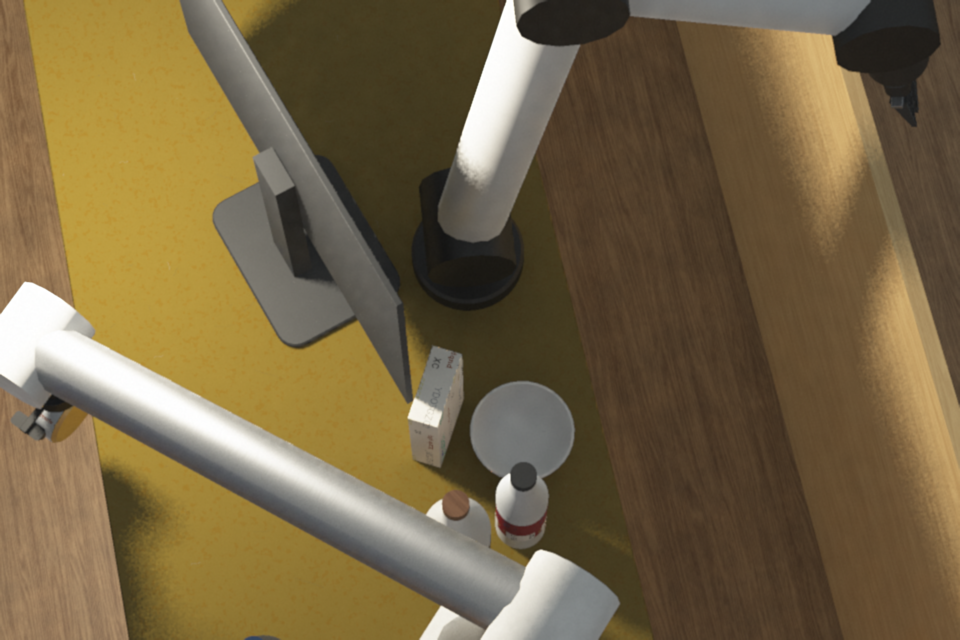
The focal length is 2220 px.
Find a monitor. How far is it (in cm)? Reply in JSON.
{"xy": [293, 208], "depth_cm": 257.0}
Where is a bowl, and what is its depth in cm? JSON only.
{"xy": [522, 428], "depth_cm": 270.6}
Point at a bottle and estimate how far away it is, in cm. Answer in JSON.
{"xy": [521, 507], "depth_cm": 250.9}
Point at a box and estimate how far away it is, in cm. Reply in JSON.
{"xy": [436, 406], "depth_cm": 253.5}
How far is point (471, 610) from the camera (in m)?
2.024
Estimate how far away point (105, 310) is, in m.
2.761
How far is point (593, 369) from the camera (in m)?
3.392
